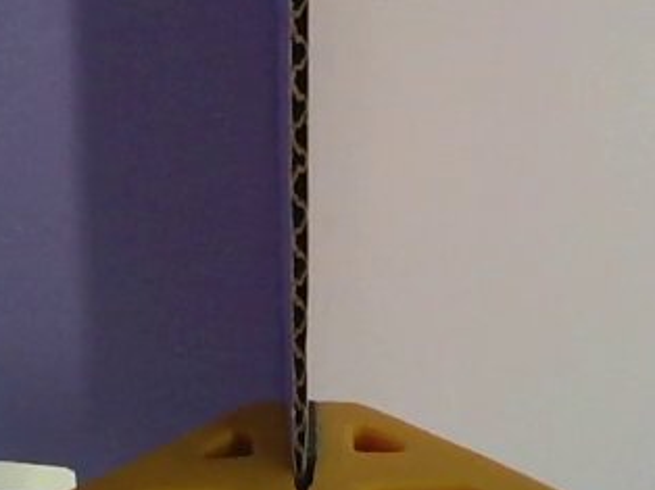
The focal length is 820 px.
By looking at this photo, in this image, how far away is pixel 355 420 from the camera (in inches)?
3.57

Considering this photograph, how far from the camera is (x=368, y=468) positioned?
79 millimetres

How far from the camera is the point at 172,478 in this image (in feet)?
0.254

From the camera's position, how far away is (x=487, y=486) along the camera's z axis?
0.247 feet

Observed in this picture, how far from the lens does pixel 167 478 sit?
7.7 centimetres
